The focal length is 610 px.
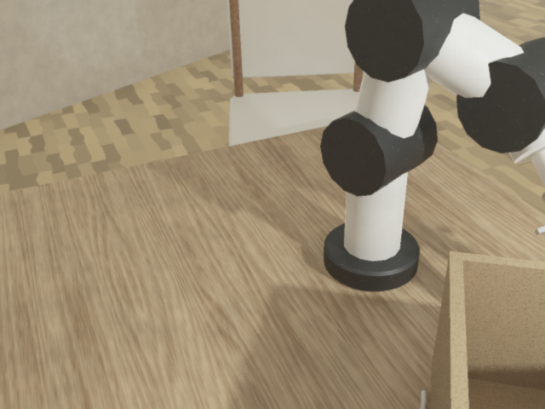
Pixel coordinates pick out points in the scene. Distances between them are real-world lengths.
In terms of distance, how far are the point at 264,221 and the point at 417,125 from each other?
1.084ft

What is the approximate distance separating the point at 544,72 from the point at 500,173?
1.870m

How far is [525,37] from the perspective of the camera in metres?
3.884

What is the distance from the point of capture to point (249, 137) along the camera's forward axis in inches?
66.60

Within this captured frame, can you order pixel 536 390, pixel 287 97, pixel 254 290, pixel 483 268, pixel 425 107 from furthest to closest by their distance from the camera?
pixel 287 97 > pixel 254 290 > pixel 425 107 > pixel 536 390 > pixel 483 268

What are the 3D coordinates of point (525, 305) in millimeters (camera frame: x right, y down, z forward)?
(264, 105, 637)

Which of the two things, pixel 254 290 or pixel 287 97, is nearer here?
pixel 254 290

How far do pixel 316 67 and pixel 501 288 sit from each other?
138.8 centimetres

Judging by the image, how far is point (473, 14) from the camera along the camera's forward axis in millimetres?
682

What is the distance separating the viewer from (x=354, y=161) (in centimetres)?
76.3

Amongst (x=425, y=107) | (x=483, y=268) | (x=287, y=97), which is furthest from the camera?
(x=287, y=97)

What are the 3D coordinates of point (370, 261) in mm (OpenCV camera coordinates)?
(135, 79, 849)

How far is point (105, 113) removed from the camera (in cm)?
301.6

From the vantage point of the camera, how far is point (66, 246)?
957 mm

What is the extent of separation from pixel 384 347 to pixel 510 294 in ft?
0.605

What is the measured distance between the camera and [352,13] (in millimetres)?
675

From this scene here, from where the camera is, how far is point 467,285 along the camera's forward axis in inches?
25.23

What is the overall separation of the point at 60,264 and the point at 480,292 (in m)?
0.604

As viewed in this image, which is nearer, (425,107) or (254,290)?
(425,107)

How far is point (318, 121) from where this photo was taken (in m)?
1.771

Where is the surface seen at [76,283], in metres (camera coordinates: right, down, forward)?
(-0.283, 0.113, 0.880)

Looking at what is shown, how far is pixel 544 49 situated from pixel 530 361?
1.134 ft

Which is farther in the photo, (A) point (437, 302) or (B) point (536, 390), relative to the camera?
(A) point (437, 302)
